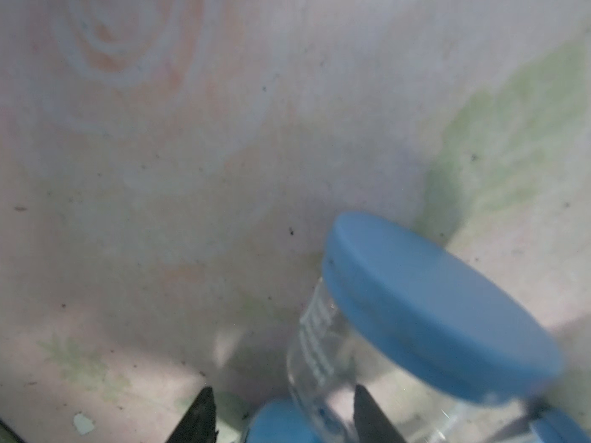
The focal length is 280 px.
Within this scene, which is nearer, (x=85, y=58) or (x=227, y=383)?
(x=85, y=58)

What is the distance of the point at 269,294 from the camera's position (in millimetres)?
87

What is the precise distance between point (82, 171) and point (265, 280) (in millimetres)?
59

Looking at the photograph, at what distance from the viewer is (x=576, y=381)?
9.7 centimetres

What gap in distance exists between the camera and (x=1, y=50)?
0.065 m

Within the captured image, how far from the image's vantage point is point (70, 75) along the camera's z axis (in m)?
0.067

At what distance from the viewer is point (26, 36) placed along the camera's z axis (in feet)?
0.210

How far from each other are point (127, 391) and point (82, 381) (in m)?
0.018

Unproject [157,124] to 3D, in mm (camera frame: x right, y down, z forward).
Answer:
(-35, -23, 71)

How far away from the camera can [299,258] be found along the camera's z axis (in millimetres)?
83

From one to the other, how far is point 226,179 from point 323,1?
0.043 metres

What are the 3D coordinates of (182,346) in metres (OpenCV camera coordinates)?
(-0.039, 0.041, 0.095)

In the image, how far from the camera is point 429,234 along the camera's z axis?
8.0 centimetres

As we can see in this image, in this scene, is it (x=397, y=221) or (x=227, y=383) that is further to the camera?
(x=227, y=383)

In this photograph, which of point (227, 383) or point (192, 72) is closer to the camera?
point (192, 72)

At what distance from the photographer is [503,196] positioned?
7.6 cm

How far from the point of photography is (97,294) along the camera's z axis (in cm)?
8.8

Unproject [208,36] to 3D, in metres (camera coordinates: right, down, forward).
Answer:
(-0.020, -0.039, 0.064)

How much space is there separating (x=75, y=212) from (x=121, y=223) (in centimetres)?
1.4

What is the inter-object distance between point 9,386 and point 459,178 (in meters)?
0.173

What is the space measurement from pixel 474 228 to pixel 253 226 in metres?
0.059
